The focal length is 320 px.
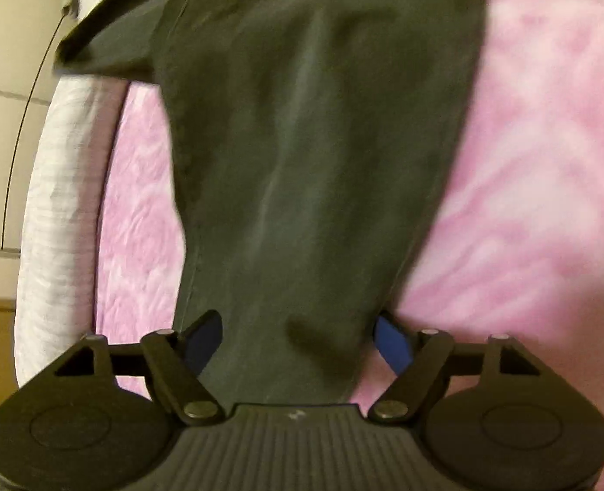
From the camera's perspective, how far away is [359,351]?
5.89 inches

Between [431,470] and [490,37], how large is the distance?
170 millimetres

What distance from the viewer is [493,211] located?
0.380 feet

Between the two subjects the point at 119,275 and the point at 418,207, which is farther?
the point at 119,275

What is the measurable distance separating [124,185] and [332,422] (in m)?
0.457

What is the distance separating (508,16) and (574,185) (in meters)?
0.091

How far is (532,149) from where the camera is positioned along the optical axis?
105 millimetres

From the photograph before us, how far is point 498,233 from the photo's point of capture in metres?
0.114

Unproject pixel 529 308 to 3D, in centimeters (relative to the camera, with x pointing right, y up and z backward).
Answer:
(8.9, -2.5, -10.2)

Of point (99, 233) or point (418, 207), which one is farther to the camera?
point (99, 233)

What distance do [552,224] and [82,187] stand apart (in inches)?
22.93

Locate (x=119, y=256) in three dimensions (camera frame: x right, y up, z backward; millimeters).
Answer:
(-256, -15, -400)

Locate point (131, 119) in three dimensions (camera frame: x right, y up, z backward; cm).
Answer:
(-27.1, 20.1, -43.2)

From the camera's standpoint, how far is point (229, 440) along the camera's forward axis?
0.172 feet

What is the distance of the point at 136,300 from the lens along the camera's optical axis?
35.0 cm

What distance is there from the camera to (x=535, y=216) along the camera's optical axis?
0.104 meters

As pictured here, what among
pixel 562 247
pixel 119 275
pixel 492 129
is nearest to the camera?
pixel 562 247

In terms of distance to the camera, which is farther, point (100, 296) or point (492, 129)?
point (100, 296)

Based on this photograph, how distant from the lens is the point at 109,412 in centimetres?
5.2

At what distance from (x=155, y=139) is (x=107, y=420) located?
0.375 metres

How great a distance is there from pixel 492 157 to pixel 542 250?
44mm

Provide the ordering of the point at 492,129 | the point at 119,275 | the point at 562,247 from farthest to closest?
the point at 119,275, the point at 492,129, the point at 562,247

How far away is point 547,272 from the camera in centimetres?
9.8
